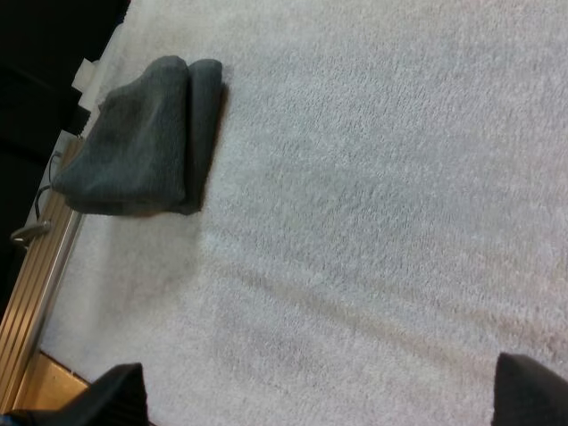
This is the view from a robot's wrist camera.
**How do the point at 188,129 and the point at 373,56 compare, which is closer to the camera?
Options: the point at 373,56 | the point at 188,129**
the point at 373,56

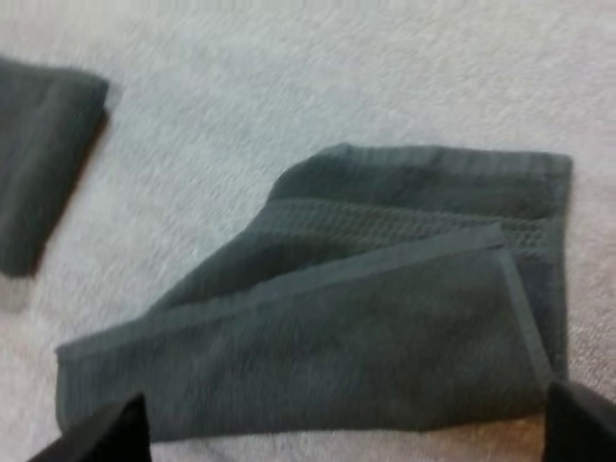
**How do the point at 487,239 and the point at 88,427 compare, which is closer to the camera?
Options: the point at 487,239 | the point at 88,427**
the point at 88,427

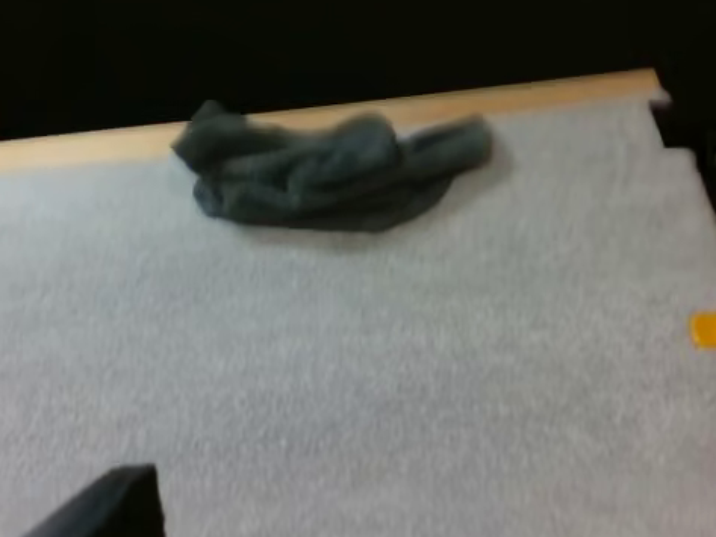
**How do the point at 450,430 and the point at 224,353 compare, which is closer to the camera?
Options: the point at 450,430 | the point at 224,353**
the point at 450,430

